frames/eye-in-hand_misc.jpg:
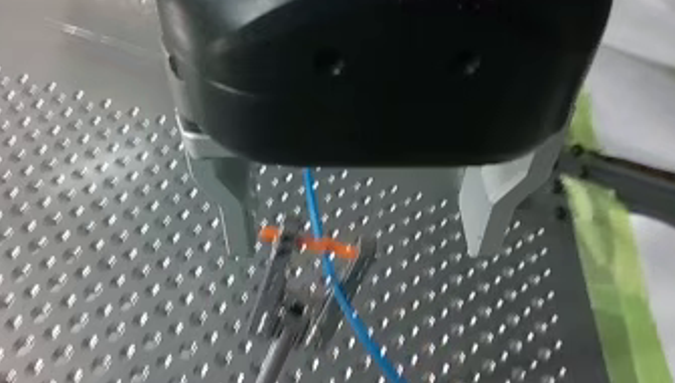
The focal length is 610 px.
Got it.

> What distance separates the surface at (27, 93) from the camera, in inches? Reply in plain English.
Estimated at 16.9 in.
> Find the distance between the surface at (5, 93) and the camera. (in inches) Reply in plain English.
It's roughly 16.5 in from the lens.
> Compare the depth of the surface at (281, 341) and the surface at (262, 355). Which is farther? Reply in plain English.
That would be the surface at (262, 355).
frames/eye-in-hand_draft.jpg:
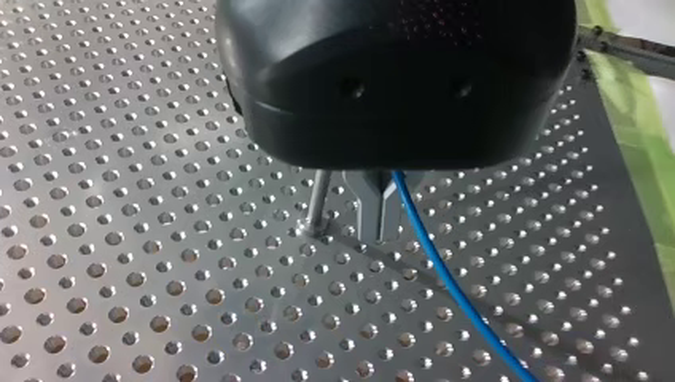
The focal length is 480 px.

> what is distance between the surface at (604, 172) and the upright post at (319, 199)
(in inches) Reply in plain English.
Roughly 9.2 in.
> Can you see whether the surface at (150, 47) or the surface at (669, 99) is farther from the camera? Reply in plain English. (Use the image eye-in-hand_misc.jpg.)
That's the surface at (669, 99).
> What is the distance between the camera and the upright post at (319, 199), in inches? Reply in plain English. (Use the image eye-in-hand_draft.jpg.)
10.4 in.
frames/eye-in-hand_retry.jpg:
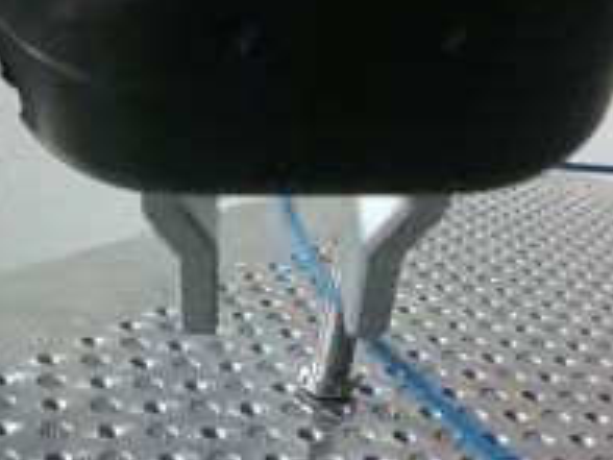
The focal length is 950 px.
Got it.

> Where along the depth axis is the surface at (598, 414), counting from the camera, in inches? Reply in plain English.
It's 12.3 in away.
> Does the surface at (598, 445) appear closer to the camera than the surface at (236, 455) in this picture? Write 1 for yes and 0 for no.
0
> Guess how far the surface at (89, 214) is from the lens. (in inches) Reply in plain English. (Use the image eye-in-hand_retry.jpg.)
60.8 in, roughly.
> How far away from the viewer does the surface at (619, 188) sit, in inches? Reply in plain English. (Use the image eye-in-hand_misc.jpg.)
About 21.9 in from the camera.
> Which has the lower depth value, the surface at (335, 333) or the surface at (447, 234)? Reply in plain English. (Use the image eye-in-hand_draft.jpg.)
That's the surface at (335, 333).
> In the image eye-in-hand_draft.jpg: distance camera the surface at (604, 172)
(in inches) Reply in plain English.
It's about 14.4 in away.
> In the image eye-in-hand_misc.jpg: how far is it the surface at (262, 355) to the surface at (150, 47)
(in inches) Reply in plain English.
Approximately 11.1 in.
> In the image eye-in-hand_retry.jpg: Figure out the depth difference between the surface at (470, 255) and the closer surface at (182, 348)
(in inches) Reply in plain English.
It's 6.3 in farther away.
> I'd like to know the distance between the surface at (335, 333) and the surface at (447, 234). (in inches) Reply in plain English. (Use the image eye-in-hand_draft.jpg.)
It comes to 3.9 in.
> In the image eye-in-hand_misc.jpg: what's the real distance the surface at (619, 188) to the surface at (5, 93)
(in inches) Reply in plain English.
Looks like 19.8 in.
